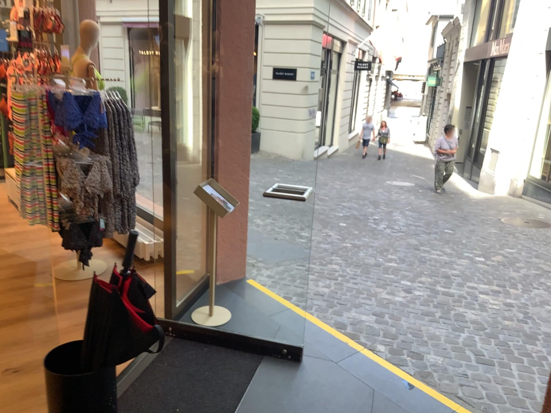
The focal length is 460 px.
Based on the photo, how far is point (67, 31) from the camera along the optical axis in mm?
4211

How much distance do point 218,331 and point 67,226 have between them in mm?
1398

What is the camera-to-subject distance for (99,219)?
324 cm

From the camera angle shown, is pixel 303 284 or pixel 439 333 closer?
pixel 439 333

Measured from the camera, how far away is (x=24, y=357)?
2.50 meters

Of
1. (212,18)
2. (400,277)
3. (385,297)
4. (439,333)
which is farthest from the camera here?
(400,277)

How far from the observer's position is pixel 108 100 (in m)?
3.09

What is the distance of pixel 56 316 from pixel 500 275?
408 centimetres

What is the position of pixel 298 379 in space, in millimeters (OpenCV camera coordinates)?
(121, 897, 2409)

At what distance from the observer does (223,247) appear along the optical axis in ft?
11.2

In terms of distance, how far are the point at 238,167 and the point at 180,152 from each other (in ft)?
1.59

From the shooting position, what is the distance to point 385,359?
8.88 ft

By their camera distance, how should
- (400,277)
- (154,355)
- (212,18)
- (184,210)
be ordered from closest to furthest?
(154,355)
(212,18)
(184,210)
(400,277)

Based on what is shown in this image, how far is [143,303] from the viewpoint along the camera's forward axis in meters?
1.69

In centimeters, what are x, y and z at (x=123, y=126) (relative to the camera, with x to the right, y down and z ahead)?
(-107, -57, 327)

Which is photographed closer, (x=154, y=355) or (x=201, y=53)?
(x=154, y=355)

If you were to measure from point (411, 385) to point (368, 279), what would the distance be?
181cm

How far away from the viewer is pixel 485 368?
2742mm

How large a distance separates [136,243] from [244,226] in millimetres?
983

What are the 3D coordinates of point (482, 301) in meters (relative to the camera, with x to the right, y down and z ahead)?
(1.73, 0.79, 3.90)

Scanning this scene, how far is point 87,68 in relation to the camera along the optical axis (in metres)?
3.23

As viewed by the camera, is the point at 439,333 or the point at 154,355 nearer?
the point at 154,355

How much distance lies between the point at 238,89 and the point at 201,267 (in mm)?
1335
